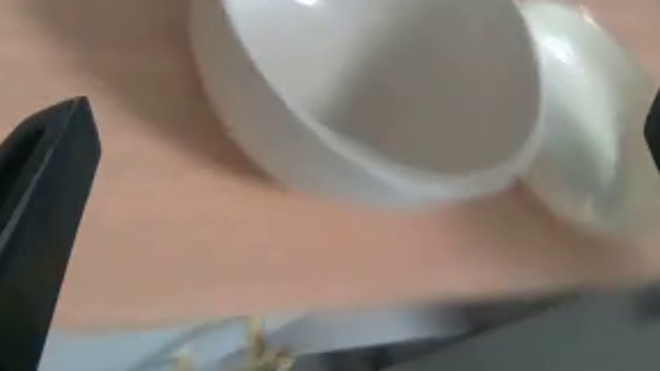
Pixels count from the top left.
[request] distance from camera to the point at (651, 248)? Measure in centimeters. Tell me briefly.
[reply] 45.6 cm.
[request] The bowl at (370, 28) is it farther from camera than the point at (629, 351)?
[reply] Nope.
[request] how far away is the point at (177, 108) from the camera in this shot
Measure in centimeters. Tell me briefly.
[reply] Close to 30.6 cm.
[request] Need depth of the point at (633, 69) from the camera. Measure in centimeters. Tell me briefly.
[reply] Close to 47.4 cm.
